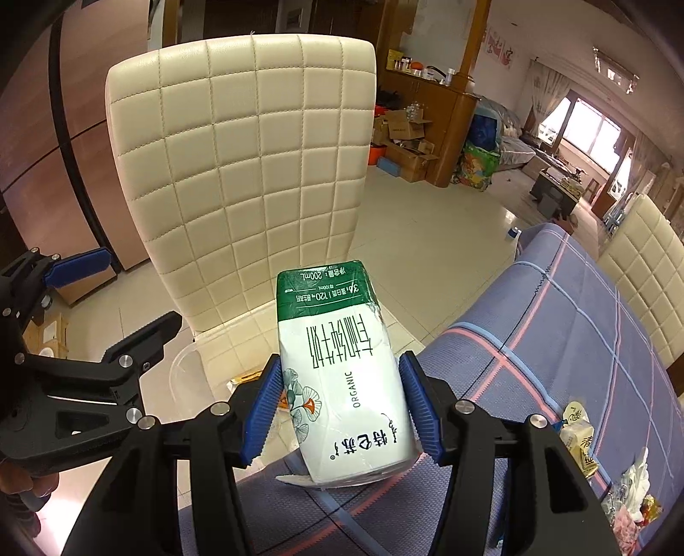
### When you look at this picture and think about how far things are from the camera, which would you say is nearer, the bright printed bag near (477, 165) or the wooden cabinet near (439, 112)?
the wooden cabinet

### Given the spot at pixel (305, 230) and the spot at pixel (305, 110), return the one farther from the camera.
the spot at pixel (305, 230)

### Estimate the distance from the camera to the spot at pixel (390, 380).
98 mm

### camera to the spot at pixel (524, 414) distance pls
148 mm

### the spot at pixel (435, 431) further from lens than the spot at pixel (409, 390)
no

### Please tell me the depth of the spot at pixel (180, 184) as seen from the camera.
266 mm

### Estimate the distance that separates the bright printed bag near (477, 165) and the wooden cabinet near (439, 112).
656 mm

